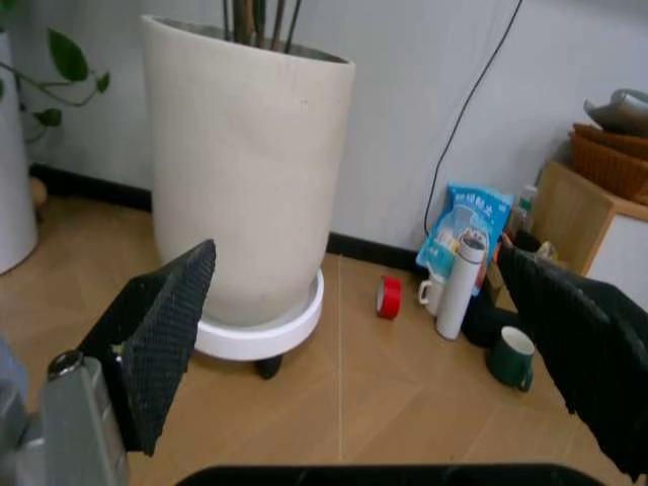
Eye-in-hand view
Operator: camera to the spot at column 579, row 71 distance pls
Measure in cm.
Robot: 97.3 cm
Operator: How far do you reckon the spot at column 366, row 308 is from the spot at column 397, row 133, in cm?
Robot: 43.3 cm
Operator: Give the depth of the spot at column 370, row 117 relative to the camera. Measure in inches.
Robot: 41.3 in
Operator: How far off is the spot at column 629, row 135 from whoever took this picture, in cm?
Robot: 86.1 cm
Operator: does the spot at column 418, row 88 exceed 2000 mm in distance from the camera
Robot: no
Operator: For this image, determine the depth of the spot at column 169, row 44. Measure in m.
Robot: 0.511 m
